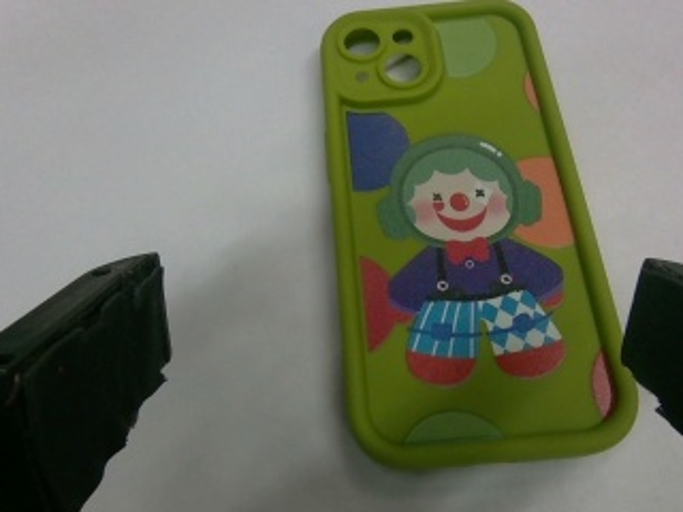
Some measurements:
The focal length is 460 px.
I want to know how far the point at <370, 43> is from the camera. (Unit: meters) about 0.164 m
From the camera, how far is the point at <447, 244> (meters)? about 0.135 m
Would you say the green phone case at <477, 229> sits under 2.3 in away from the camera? no
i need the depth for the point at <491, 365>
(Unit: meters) about 0.123 m
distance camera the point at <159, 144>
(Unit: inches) about 6.6 in
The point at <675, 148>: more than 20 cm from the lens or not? no
